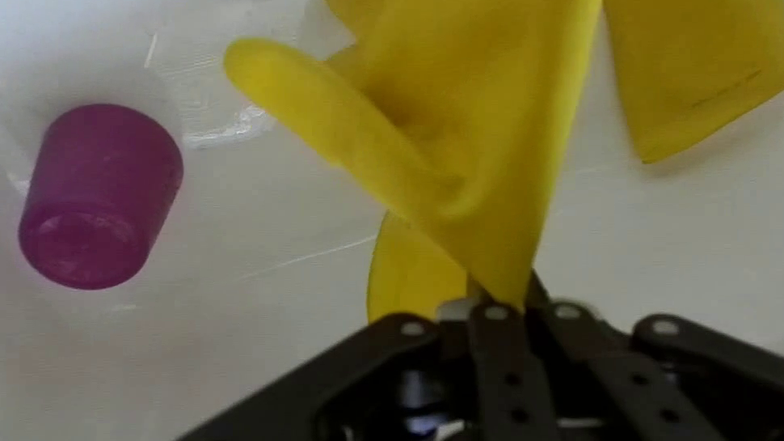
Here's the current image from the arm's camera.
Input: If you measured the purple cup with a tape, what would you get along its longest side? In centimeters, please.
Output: 10.2
